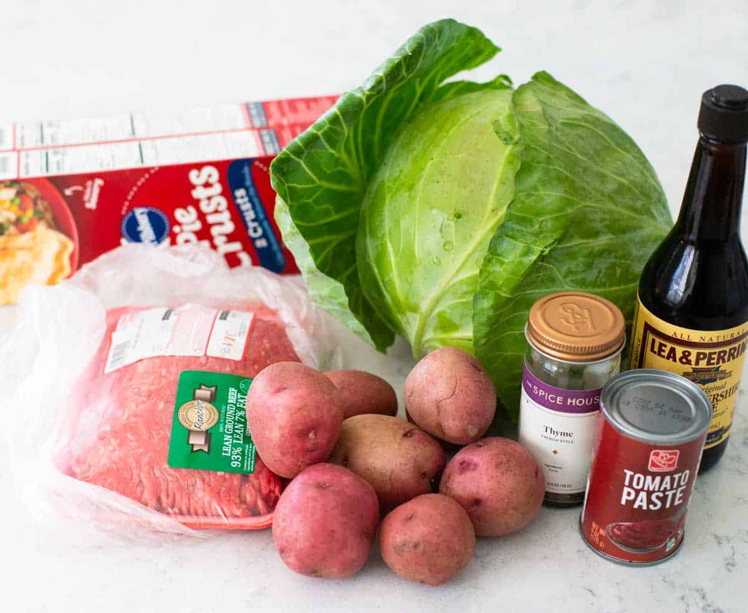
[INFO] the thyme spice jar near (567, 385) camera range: 67.5 centimeters.
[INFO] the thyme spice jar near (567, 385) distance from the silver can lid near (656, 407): 4.7 centimeters.
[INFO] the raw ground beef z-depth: 71.2 centimeters.
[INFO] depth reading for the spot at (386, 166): 78.3 centimeters.
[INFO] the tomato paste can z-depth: 63.8 centimeters.
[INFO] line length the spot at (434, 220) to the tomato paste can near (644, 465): 18.4 centimeters.
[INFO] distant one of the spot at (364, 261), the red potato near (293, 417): The spot at (364, 261).
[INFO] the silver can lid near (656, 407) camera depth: 64.8 centimeters.
